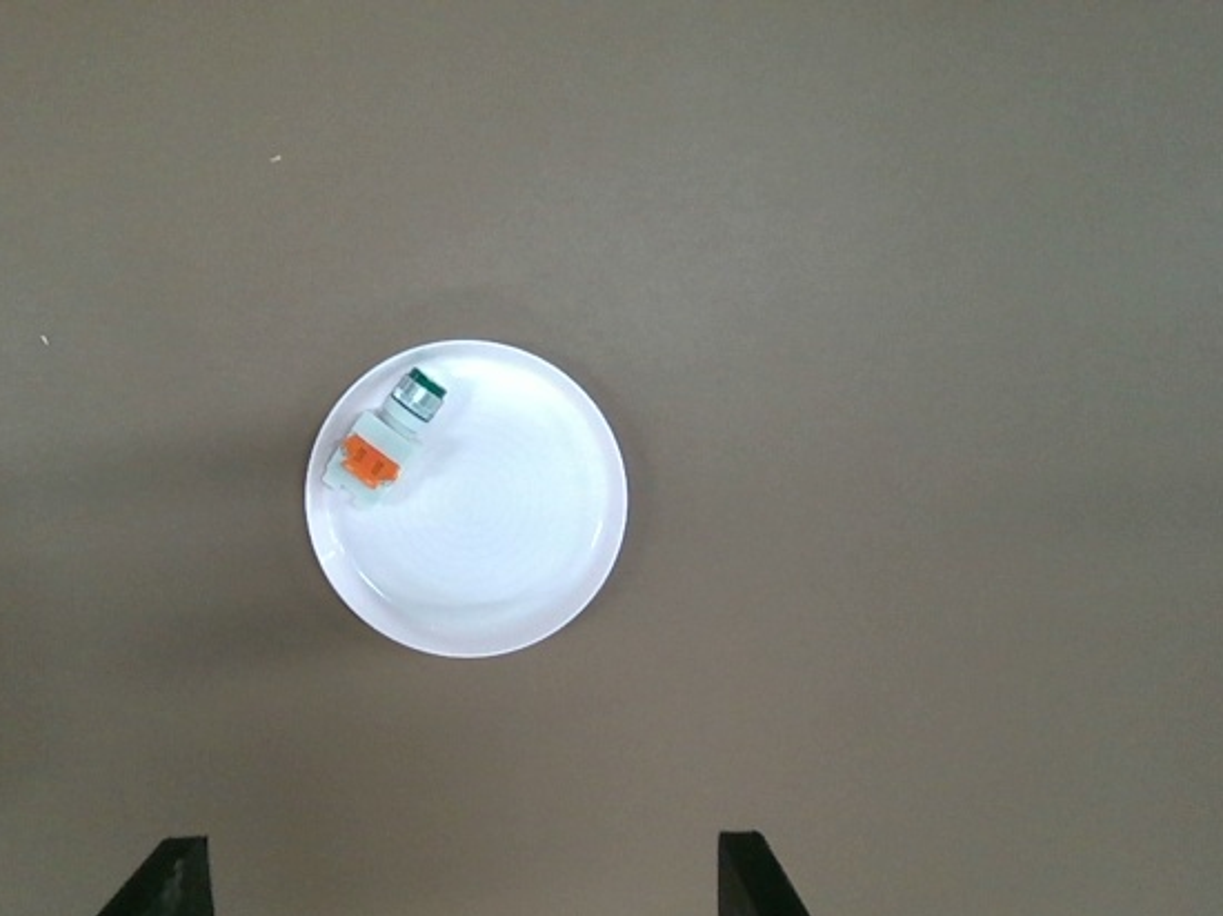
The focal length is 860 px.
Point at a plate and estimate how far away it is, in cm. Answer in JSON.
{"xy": [494, 539], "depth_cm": 51.5}
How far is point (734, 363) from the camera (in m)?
0.499
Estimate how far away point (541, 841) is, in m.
0.556
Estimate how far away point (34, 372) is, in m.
0.490
